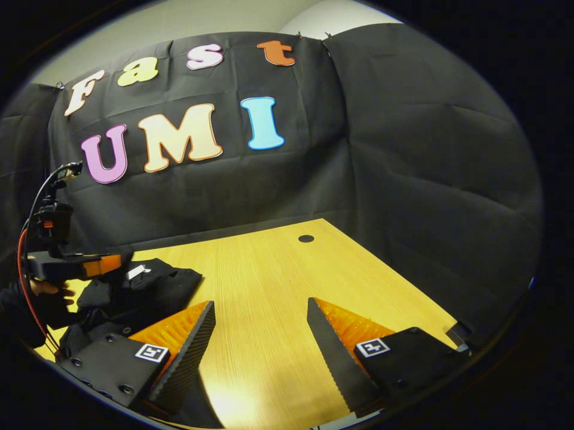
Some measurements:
How far away from the viewer does the spot at (290,163) sit? Roughly is fine. Say it as you would aloud. -> Eight hundred seventy-five millimetres
How much distance lies between the spot at (336,217) and the spot at (147,237), point to point? Roughly is fine. Say it as you would aloud. -> Nine hundred fifty-nine millimetres
For the log: distance between the spot at (227,304) and the spot at (104,217)? Roughly is fine. Say it as you would aloud. -> Eight hundred twenty-three millimetres
From the camera, how far is the spot at (250,93)? Roughly is fine. Say it as you would aloud. -> Seven hundred twenty-seven millimetres
Work out how far the spot at (227,304) is from the camera's viewpoint. Roughly is fine. Say it as you would aloud. -> Three hundred fifty millimetres
Give me the depth of the spot at (336,217). Roughly is fine. Say it as you would aloud. -> One thousand thirty-four millimetres
